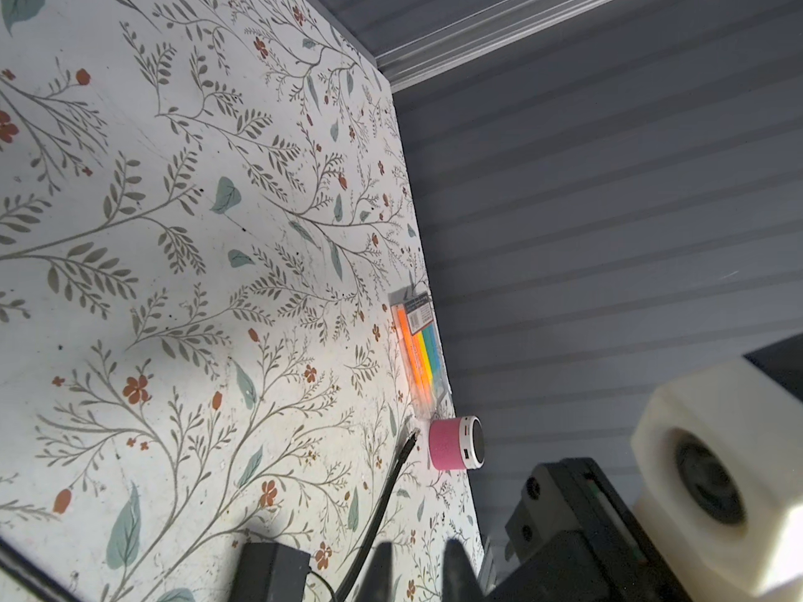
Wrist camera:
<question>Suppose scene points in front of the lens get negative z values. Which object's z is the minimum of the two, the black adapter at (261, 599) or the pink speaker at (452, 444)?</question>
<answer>the pink speaker</answer>
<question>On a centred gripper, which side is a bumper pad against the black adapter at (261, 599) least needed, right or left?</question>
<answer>right</answer>
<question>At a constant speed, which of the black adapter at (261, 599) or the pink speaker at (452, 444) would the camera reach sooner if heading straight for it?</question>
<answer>the black adapter</answer>
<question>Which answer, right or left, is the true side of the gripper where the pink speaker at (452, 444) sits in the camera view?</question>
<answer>right</answer>
